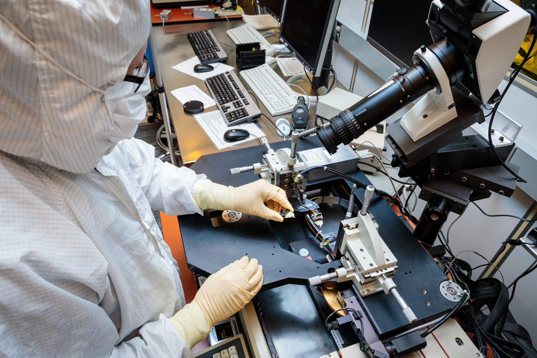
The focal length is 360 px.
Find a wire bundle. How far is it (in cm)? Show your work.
Pixel: (361, 185)
Edge pixels: (305, 168), (415, 218)
Apparent span = √((415 − 305)² + (218 − 168)²) = 121 px
True span ≈ 33.1 cm
Depth = focal length × true span / apparent span = 360 × 33.1 / 121 = 98.5 cm
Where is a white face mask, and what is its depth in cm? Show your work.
Pixel: (126, 105)
Edge pixels: (116, 142), (144, 61)
Apparent span = √((144 − 116)² + (142 − 61)²) = 86 px
True span ≈ 14.6 cm
Depth = focal length × true span / apparent span = 360 × 14.6 / 86 = 61.1 cm
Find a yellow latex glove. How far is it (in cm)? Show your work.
Pixel: (243, 198)
Edge pixels: (193, 193), (290, 204)
Apparent span = √((290 − 193)² + (204 − 193)²) = 98 px
True span ≈ 24.0 cm
Depth = focal length × true span / apparent span = 360 × 24.0 / 98 = 88.2 cm
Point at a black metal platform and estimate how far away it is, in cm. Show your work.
Pixel: (298, 267)
Edge pixels: (182, 215), (453, 304)
Apparent span = √((453 − 182)² + (304 − 215)²) = 285 px
True span ≈ 64.4 cm
Depth = focal length × true span / apparent span = 360 × 64.4 / 285 = 81.3 cm
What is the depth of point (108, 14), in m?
0.50
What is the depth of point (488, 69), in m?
0.64
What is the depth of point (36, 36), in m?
0.47
